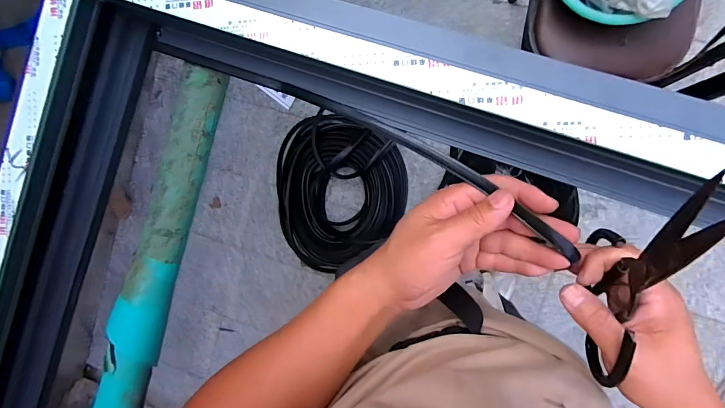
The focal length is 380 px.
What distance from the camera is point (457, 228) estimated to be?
293mm

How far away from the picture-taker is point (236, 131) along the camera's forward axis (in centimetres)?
150.4

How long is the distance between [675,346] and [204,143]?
480 mm

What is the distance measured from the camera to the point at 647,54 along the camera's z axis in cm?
89.5

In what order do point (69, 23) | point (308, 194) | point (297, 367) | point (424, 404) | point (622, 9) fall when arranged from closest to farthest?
point (424, 404) < point (297, 367) < point (69, 23) < point (622, 9) < point (308, 194)

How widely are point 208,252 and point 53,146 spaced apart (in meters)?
1.203

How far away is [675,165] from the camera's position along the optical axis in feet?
0.871

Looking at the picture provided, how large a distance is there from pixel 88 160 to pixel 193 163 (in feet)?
0.349

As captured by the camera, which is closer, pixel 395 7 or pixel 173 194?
pixel 173 194

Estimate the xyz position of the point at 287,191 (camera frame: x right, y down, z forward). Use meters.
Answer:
(-0.287, -0.047, 1.460)

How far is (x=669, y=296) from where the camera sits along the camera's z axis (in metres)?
0.299

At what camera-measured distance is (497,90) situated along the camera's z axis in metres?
0.287

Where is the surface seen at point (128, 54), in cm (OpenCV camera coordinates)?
(-25.6, -16.3, 41.5)

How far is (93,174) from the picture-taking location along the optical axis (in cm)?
41.8

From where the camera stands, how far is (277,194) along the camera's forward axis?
4.952ft

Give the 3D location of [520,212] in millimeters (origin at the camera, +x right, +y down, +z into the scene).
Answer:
(126, 6, 302)

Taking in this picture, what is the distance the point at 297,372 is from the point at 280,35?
287 mm

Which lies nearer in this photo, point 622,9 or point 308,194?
point 622,9

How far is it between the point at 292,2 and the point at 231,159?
1282mm

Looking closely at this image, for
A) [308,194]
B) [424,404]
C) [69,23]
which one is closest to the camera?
[424,404]

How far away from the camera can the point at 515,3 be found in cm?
134.4

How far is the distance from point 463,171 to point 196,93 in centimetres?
29.9

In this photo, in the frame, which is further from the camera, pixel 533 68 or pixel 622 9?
pixel 622 9
